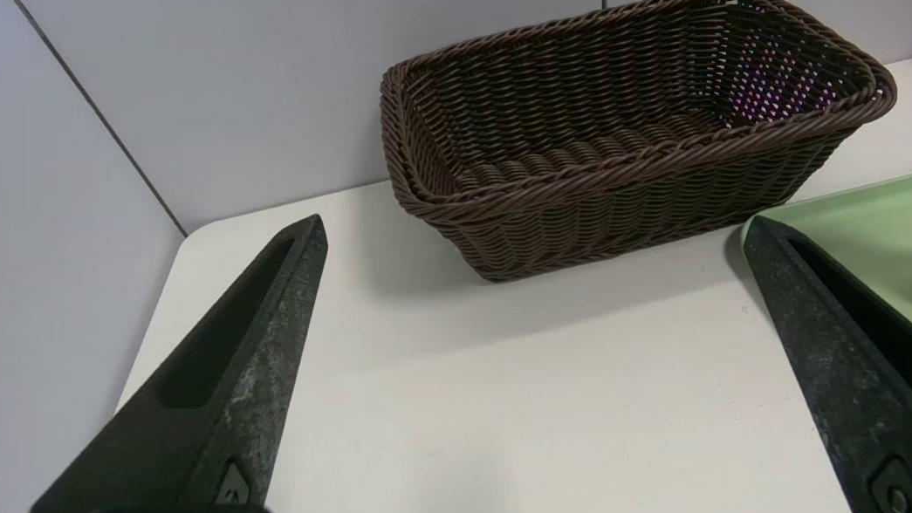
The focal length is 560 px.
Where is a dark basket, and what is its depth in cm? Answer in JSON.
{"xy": [630, 121], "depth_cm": 48.4}
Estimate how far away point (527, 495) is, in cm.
28.2
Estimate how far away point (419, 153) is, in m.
0.391
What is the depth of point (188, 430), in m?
0.069
